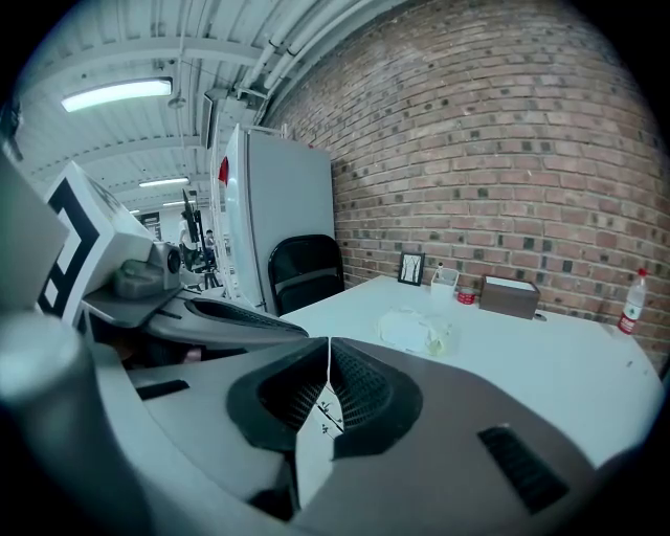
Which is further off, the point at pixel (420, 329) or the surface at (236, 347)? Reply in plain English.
the point at pixel (420, 329)

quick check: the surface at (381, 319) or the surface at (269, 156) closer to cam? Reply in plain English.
The surface at (381, 319) is nearer the lens.

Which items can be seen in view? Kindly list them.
Table, chair, bottle, brown box, picture frame, white container, small red can, crumpled pale item, gripper.

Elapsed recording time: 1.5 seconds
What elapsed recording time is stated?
The stated elapsed recording time is 1.5 seconds.

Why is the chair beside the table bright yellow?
The chair is black, not bright yellow.

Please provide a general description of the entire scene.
The photo shows a white table beside a brick wall, with several small objects arranged mostly along its far side. A black chair and a tall pale cabinet-like unit stand beyond the table, and the ceiling has exposed pipes and bright lights. The dark and grey jaws of a gripper fill the foreground.

